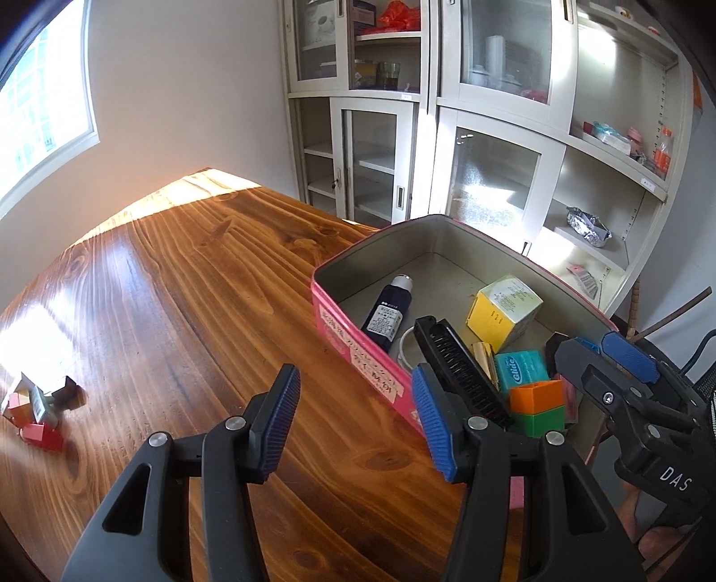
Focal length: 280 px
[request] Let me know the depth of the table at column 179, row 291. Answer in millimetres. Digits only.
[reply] 290
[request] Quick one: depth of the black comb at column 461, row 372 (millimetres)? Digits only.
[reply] 171
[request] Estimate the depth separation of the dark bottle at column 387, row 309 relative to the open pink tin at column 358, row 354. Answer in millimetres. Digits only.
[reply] 39
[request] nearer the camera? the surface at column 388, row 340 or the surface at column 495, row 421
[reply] surface at column 495, row 421
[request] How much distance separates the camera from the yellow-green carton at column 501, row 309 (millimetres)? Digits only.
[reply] 202
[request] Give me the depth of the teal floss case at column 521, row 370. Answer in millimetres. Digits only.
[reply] 191
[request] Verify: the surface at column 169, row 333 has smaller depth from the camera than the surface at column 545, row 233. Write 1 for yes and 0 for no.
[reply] 1
